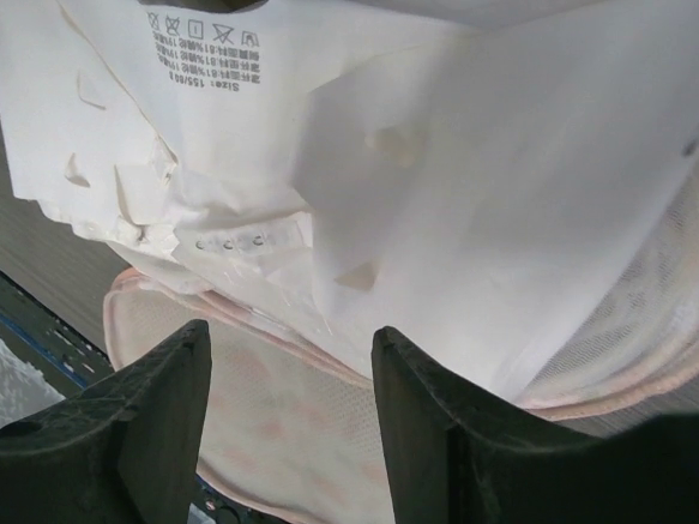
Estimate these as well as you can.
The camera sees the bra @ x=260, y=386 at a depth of 0.319 m.
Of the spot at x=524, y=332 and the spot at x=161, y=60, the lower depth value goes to the spot at x=161, y=60.
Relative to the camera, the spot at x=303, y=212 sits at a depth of 0.180 m.
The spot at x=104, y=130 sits 0.227 m from the camera.
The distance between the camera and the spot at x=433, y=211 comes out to 0.176 m.
